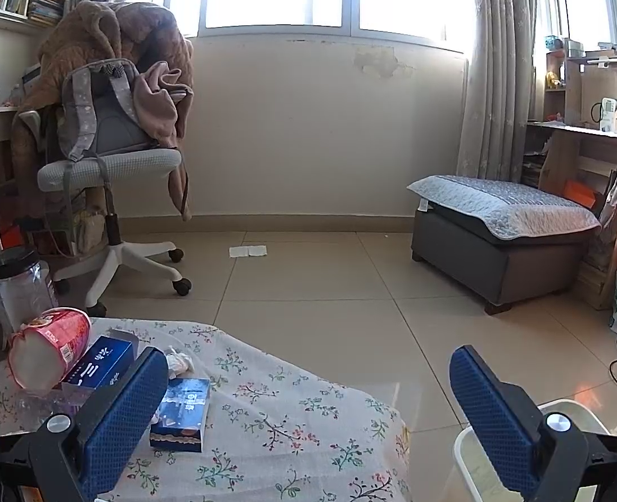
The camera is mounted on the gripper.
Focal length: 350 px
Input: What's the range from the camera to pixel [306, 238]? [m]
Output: 1.748 metres.
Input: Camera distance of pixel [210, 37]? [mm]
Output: Roughly 1494 millimetres from the viewpoint.
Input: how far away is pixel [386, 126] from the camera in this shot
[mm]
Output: Roughly 1703 millimetres.
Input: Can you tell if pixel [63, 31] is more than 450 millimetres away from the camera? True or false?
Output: True
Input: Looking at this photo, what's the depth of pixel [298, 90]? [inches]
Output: It's 63.9 inches away.
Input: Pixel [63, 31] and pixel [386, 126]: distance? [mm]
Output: It's about 1588 millimetres.
